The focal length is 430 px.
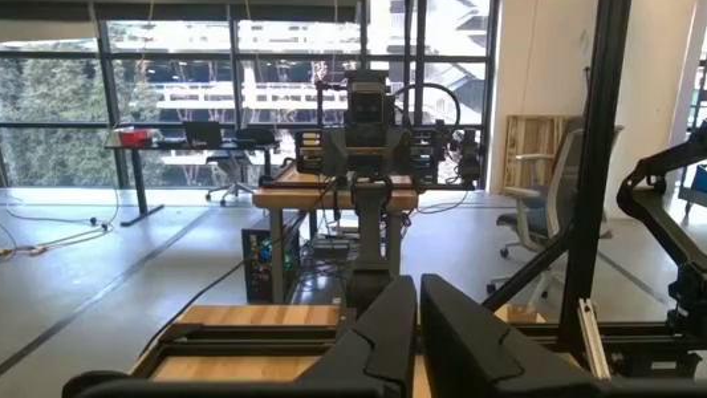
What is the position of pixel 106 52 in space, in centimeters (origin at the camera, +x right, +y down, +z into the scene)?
(-233.8, -139.1, 427.0)

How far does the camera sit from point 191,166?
444.0 cm

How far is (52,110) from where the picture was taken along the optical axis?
4415 millimetres

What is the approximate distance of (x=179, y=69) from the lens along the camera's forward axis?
428.7 centimetres

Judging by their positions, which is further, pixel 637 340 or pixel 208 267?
pixel 208 267

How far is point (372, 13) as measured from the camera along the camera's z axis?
412.4 cm

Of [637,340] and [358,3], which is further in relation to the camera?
[358,3]

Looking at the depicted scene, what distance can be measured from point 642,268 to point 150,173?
14.715 ft

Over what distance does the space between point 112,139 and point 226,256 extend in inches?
67.20

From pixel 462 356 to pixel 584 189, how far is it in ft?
2.287

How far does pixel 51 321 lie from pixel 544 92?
4293 millimetres

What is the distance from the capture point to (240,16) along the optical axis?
415.9 centimetres

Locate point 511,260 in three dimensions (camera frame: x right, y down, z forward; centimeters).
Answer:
(113.6, 44.3, 300.3)

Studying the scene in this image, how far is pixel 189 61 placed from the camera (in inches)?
167.94

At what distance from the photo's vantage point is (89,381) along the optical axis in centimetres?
63.8

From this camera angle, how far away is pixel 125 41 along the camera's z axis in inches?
167.37

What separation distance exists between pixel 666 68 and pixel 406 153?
4314 millimetres

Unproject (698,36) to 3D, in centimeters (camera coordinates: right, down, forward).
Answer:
(306.5, -144.7, 364.7)

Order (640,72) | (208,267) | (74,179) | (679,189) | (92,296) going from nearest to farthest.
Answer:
(92,296) < (208,267) < (640,72) < (679,189) < (74,179)

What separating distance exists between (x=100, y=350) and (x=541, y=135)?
402.0cm

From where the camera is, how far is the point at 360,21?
4120 millimetres

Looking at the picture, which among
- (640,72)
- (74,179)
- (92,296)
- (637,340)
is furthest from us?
(74,179)
